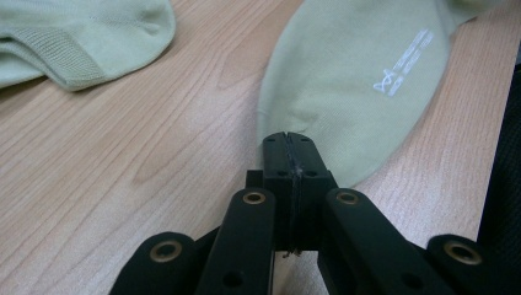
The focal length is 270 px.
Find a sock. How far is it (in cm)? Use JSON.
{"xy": [355, 69], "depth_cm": 12.5}
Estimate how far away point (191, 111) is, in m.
0.128
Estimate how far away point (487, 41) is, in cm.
15.5
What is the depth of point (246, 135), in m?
0.119
